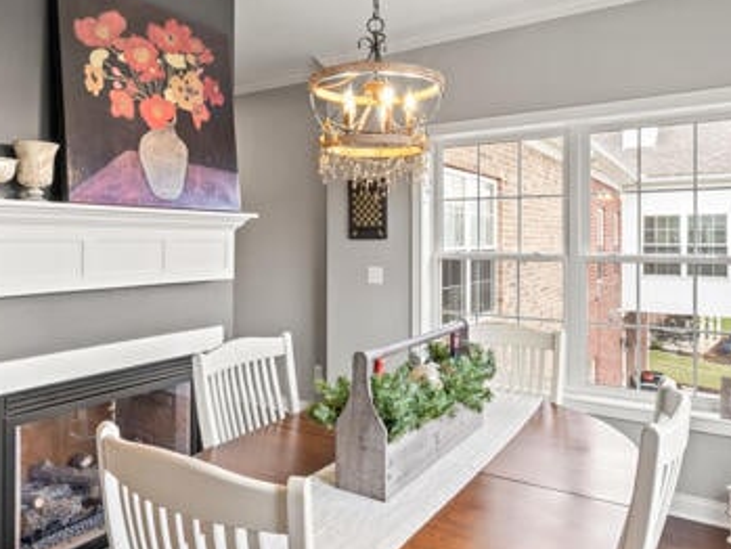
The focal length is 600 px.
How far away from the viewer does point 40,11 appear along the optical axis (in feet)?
6.91

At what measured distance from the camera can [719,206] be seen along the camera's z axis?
3080 mm

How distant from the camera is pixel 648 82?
10.2 ft

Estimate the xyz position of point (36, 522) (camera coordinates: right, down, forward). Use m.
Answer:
(-1.25, 0.94, 2.24)

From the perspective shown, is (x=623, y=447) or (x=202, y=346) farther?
(x=202, y=346)

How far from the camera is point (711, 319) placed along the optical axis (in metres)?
3.14

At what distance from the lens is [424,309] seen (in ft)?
12.6

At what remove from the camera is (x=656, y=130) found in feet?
10.5

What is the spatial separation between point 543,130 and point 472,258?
86 centimetres

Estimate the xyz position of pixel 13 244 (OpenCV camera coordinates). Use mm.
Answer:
(-1190, -103, 1941)

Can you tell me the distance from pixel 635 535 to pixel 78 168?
205 centimetres

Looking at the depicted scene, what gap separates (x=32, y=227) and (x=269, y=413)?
1108mm

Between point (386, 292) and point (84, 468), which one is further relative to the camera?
point (386, 292)

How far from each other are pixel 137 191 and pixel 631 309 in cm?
262

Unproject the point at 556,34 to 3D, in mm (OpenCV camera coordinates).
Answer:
(1049, -1334, 3323)

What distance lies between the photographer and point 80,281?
7.17 ft

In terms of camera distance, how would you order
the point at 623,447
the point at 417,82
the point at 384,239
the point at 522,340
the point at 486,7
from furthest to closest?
the point at 384,239 > the point at 486,7 > the point at 522,340 > the point at 417,82 > the point at 623,447

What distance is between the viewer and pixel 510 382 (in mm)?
2768

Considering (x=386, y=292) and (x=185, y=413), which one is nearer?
(x=185, y=413)

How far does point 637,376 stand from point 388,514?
2350 mm

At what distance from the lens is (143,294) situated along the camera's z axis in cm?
254

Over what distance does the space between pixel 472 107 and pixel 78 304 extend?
2.47 m

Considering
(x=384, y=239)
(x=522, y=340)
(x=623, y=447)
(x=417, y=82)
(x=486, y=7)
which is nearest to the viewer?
(x=623, y=447)
